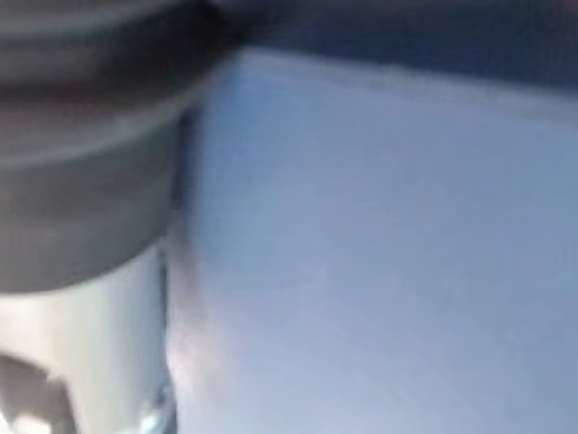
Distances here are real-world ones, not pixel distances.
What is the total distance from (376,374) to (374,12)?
0.168 feet

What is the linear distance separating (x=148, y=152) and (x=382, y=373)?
0.05 metres

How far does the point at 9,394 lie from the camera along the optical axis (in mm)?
76

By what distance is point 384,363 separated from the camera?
0.251 feet

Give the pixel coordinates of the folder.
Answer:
(455, 331)

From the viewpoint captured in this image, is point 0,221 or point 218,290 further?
point 218,290

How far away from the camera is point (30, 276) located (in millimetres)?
65

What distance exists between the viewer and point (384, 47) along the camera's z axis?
62mm

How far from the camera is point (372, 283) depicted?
71 millimetres

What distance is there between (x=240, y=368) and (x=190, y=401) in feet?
0.07

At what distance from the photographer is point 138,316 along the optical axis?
76mm

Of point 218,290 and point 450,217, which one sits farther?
point 218,290

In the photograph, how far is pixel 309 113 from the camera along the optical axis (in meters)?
0.06

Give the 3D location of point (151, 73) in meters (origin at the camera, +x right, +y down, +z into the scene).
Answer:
(-0.015, -0.016, 0.057)

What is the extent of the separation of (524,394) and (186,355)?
0.189 feet

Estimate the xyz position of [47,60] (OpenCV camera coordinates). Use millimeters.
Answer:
(-24, -16, 51)

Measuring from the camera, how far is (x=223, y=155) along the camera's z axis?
7.1 cm

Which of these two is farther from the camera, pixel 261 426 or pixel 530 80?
pixel 261 426
